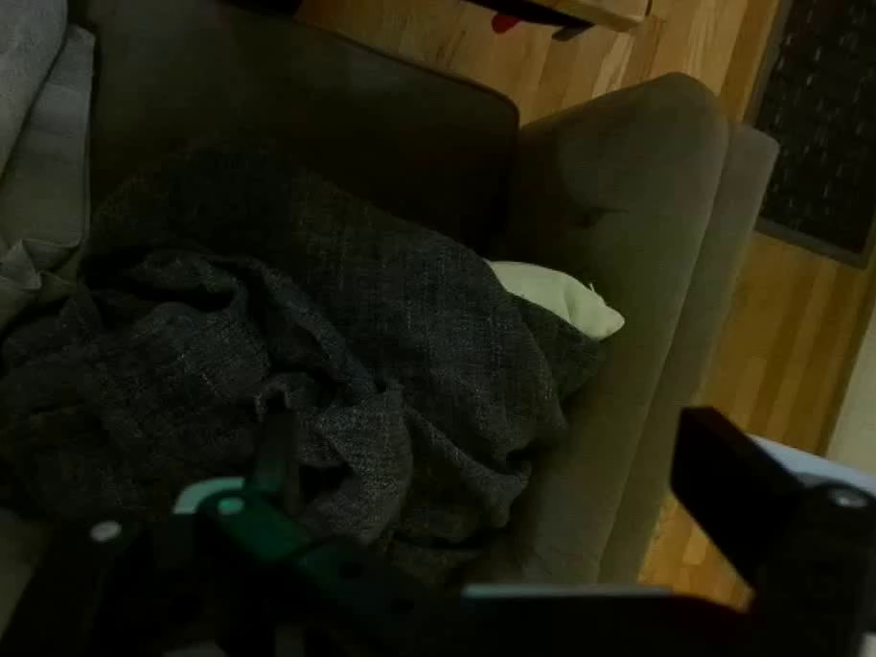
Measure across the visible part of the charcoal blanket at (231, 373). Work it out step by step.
Physical size ~ 43.8 cm
Edges: (79, 288), (504, 527)
Apparent size = sqrt((504 - 79)**2 + (527 - 288)**2) = 488 px
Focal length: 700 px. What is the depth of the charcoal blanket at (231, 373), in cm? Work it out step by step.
Distance from the camera = focal length * physical size / apparent size = 700 * 43.8 / 488 = 62.8 cm
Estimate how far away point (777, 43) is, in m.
1.52
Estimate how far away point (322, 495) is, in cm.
52.7
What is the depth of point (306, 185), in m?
0.69
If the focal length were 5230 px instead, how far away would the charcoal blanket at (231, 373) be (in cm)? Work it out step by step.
Distance from the camera = focal length * physical size / apparent size = 5230 * 43.8 / 488 = 469.4 cm
